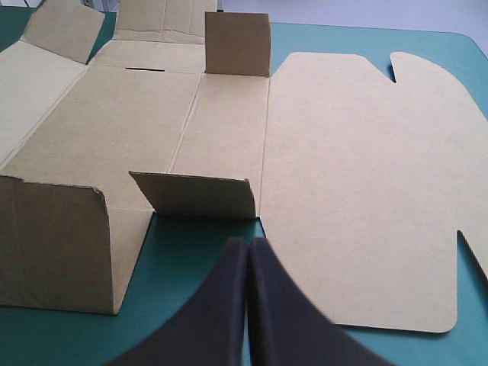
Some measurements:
Would a move to the left bring the gripper in line with the box at [343, 152]? (yes/no) no
Forward gap along the gripper's axis between gripper tips and the box at [343, 152] (cm)? 30.4 cm
